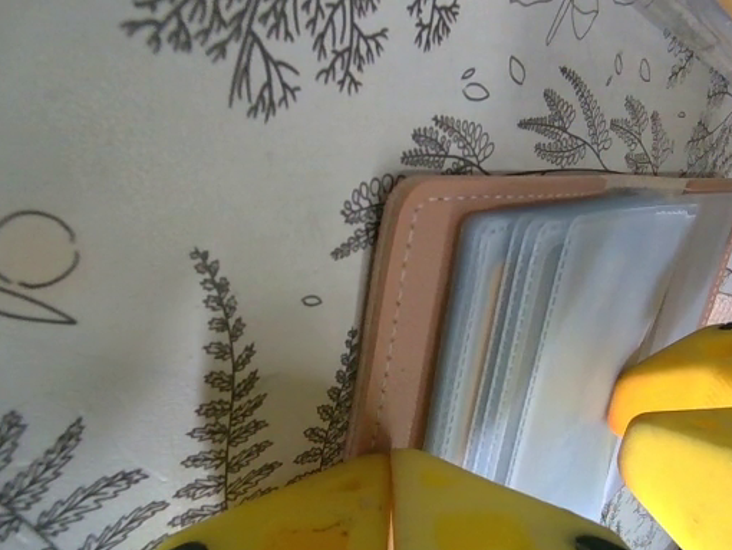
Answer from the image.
Query: I'd like to know how much farther the point at <571, 388> is than the point at <385, 371> from where the camera is. Roughly is fine.
Result: roughly 36 mm
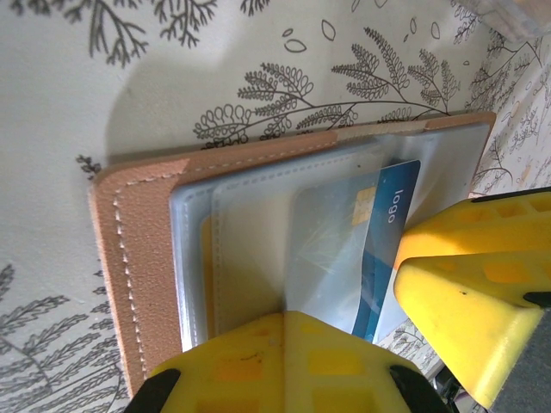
Query: I'd like to know how much farther the point at <476, 314> is than the point at <46, 330> from where the camera is. Roughly is fine.
Result: roughly 23 mm
